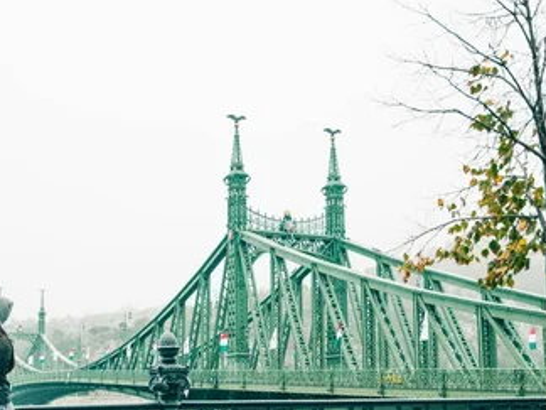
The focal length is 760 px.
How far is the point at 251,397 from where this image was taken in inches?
1188

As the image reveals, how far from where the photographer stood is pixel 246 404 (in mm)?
5787

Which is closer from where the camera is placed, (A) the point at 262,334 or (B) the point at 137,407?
(B) the point at 137,407

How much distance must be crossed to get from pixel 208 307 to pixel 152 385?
119 feet

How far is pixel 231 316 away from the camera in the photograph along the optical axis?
130 feet

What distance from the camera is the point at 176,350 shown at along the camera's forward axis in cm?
565

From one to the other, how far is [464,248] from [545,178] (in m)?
0.61

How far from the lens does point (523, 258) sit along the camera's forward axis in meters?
4.67

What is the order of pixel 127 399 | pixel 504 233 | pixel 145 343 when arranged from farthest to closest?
pixel 127 399, pixel 145 343, pixel 504 233

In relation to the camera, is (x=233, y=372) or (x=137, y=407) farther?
(x=233, y=372)

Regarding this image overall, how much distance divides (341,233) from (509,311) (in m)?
22.4

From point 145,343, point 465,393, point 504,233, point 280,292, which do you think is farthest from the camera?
point 145,343

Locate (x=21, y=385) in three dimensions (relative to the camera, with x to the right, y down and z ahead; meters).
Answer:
(-17.01, 12.17, 50.19)

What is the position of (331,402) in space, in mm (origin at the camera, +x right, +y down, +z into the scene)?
(443, 1505, 5769)

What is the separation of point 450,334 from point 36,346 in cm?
6265

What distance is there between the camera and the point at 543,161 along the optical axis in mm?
4600

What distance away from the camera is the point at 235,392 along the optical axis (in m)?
30.6

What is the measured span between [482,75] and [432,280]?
26.3 meters

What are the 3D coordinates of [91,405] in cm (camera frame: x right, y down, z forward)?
(-130, 144, 535)

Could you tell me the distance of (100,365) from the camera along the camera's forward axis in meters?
51.5

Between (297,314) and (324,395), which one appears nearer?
(324,395)

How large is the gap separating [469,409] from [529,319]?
41.3 ft

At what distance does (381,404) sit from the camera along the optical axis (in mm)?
6043
